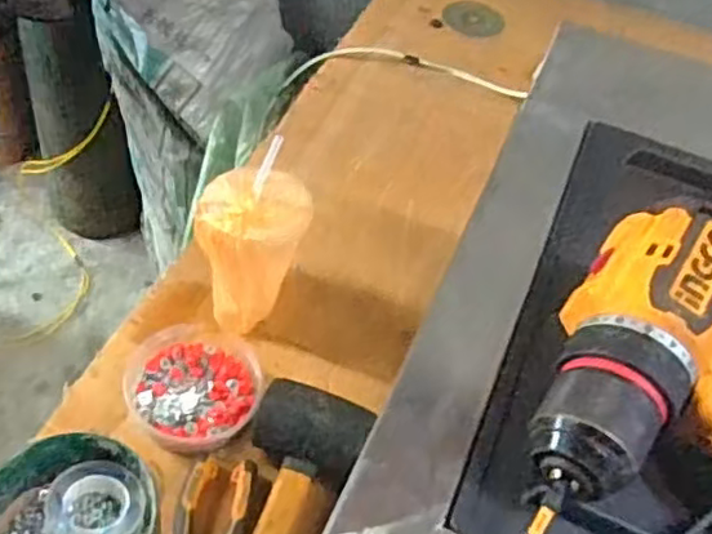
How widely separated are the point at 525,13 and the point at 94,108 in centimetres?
83.4

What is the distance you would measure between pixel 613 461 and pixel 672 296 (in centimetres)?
7.4

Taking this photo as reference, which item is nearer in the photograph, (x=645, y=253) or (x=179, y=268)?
(x=645, y=253)

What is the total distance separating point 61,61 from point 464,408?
4.371 feet

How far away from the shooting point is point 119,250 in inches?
69.30

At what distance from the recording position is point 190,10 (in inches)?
47.12

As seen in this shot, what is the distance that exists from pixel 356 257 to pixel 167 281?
0.192 meters

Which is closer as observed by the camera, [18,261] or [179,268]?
[179,268]

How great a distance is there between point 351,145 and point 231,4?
434mm

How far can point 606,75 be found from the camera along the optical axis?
554 millimetres

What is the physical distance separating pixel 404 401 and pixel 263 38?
0.992m

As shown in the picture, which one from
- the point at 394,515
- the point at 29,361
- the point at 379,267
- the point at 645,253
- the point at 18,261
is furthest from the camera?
the point at 18,261

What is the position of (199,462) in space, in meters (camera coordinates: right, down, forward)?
(-0.126, 0.156, 0.610)

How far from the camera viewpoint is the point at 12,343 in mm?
1572

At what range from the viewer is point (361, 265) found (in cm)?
79.2

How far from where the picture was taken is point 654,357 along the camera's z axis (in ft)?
1.050

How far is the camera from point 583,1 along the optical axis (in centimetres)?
116.3

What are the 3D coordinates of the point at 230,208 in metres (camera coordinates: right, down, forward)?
(-0.107, -0.049, 0.646)

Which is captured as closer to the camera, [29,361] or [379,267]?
[379,267]

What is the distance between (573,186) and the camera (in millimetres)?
466

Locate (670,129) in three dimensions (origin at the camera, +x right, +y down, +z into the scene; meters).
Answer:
(0.207, -0.092, 0.557)

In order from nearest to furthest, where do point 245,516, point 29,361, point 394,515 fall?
point 394,515 → point 245,516 → point 29,361

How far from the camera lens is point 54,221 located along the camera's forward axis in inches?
72.29
